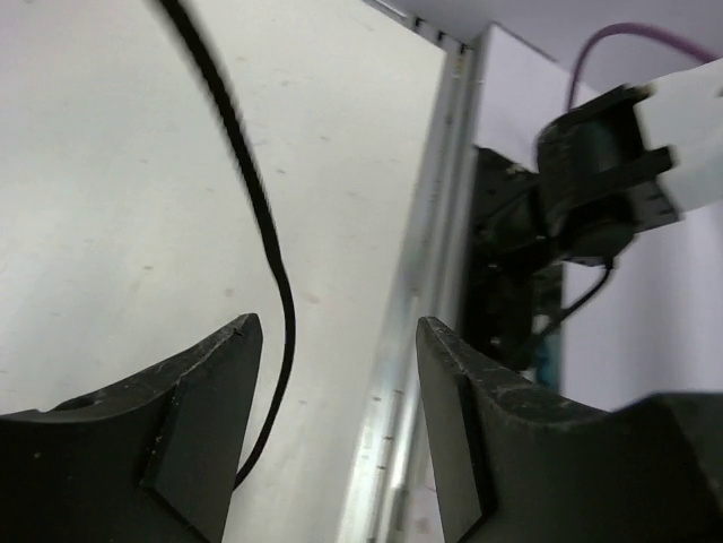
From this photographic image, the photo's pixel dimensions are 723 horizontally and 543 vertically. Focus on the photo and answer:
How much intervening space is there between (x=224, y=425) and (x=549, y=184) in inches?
9.81

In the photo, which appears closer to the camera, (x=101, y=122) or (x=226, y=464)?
(x=226, y=464)

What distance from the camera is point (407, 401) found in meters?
0.291

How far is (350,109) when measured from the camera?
0.367 metres

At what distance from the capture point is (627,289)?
412 millimetres

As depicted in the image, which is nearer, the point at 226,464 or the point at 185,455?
the point at 185,455

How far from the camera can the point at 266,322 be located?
274 millimetres

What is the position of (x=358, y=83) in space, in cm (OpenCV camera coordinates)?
(0.5, -16.6, 38.2)

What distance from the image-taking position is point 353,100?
37.2cm

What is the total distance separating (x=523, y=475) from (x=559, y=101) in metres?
0.517

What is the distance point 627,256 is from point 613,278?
3.9cm

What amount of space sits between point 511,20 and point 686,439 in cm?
56.3

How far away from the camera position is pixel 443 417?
4.11 inches

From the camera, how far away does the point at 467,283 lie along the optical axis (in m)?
0.344

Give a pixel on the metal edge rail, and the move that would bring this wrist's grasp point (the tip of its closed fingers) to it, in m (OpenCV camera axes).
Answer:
[424, 283], offset (0.058, -0.011, 0.180)

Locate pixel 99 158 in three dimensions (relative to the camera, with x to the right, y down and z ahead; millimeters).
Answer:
(-158, -73, 274)

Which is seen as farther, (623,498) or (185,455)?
(185,455)

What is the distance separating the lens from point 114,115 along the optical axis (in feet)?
0.946
